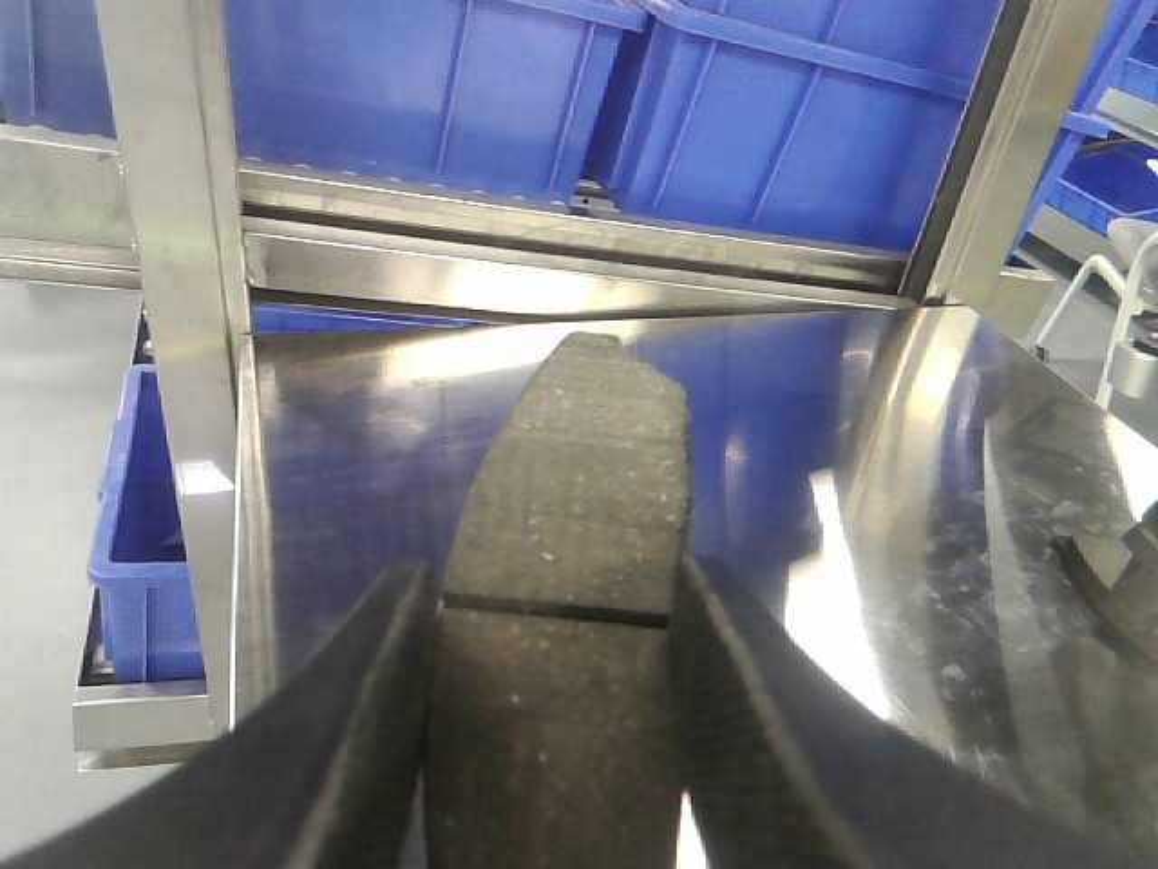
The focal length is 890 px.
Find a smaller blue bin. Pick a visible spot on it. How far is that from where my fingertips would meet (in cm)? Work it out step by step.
Where the fingertips would meet: pixel (559, 618), depth ≈ 12.0 cm
Smaller blue bin: pixel (138, 569), depth ≈ 81.0 cm
Forward = object depth - fingertip depth = 81.0 - 12.0 = 69.0 cm
Right of the fingertips ≈ -37.7 cm
Down from the fingertips ≈ 12.7 cm
Distance = sqrt(forward^2 + right^2 + down^2) = sqrt(69.0^2 + (-37.7)^2 + 12.7^2) = 79.6 cm
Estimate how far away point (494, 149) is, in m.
0.747
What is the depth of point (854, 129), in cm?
77.8
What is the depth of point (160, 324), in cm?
59.5
